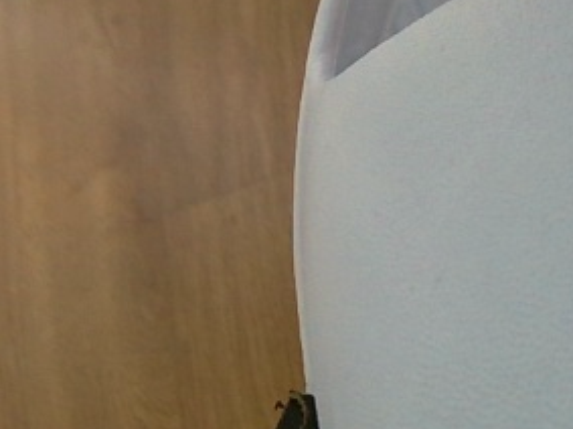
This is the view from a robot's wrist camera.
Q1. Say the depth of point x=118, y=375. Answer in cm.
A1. That's 51 cm.

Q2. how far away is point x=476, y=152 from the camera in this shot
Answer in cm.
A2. Approximately 7 cm.

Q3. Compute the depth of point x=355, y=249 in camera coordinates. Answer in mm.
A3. Maybe 79 mm.

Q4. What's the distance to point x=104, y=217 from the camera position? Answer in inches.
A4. It's about 22 in away.

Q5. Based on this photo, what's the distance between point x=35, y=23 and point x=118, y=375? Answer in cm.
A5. Close to 30 cm.

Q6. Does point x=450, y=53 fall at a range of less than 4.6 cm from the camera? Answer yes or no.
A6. no

